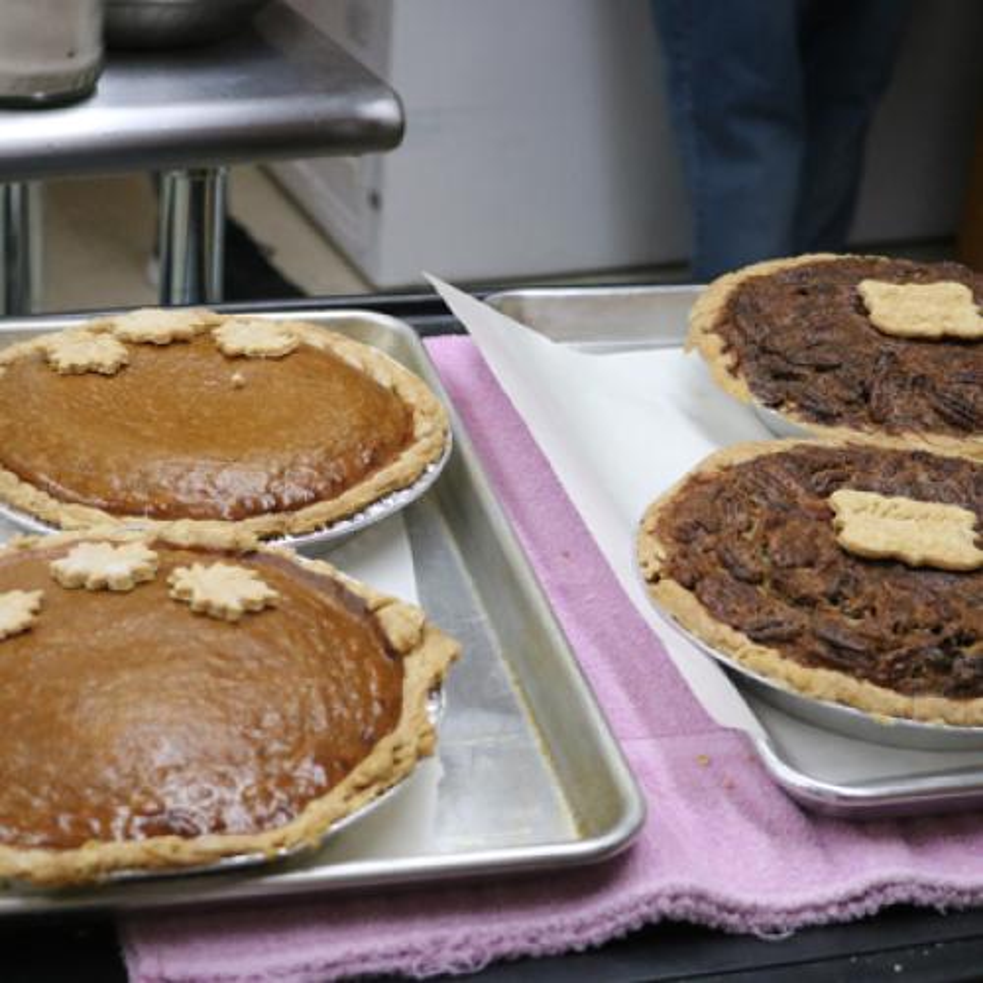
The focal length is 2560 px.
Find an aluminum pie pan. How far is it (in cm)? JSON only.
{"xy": [254, 860], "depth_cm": 112.0}
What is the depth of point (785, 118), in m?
2.567
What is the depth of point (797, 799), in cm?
122.5
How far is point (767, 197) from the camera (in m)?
2.586
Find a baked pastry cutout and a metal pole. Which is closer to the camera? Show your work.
Baked pastry cutout: pixel (160, 325), depth ≈ 147.7 cm
Metal pole: pixel (193, 234), depth ≈ 192.5 cm
Depths: 147.7 < 192.5
Closer: baked pastry cutout
